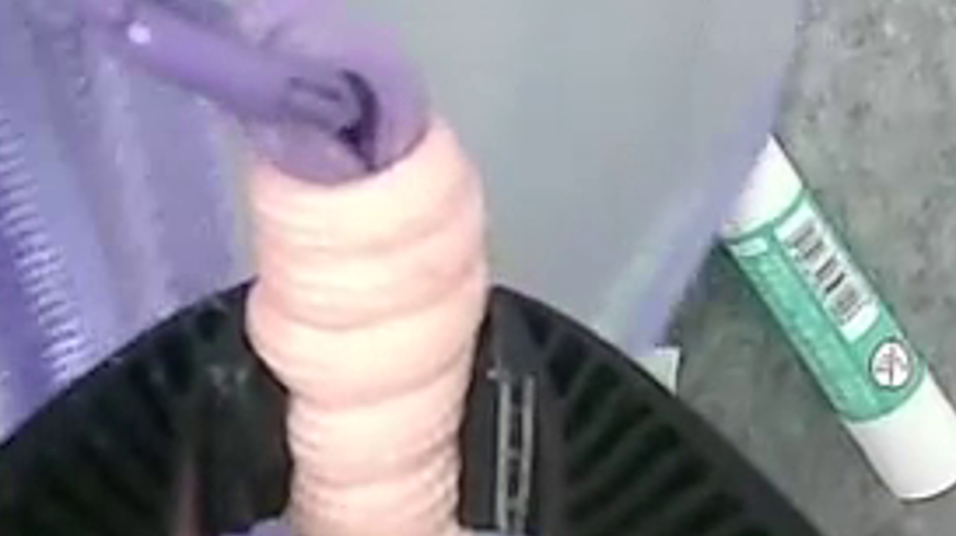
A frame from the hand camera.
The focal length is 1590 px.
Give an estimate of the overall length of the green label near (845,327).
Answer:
46 millimeters.
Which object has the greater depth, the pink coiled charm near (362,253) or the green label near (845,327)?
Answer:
The green label.
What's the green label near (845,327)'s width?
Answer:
19 millimeters.
